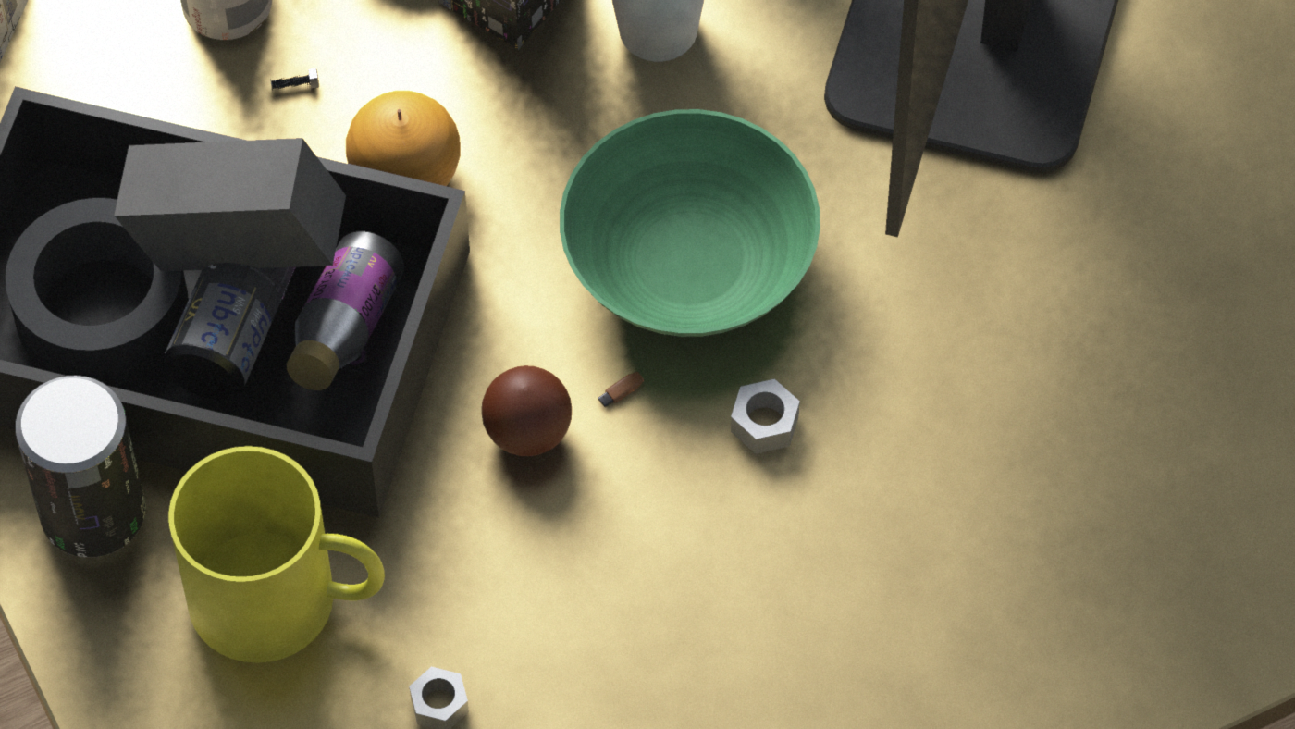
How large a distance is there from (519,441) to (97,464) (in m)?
0.267

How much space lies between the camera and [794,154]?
279.3 cm

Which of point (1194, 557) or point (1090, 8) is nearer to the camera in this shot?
point (1194, 557)

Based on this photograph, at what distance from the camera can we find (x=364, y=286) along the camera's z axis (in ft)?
8.999

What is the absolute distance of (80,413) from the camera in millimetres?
2625

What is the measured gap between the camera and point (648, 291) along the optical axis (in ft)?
9.185

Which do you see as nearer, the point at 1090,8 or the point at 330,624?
the point at 330,624

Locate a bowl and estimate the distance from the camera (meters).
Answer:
(689,222), 2.825 meters

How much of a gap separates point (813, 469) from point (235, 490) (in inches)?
14.31

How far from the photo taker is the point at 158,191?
8.836 ft

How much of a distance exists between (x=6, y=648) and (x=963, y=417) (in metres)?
1.206

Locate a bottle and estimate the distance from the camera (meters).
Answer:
(344, 308), 2.725 meters

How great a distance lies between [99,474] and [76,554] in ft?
0.336

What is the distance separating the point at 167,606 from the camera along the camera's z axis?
2.698 meters

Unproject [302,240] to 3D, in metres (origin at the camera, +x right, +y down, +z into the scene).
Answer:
(-0.213, -0.077, 2.690)

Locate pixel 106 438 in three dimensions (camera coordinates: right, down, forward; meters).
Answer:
(-0.323, 0.045, 2.617)

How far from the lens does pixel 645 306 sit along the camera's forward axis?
2790 millimetres

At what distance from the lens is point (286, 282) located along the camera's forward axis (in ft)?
9.035
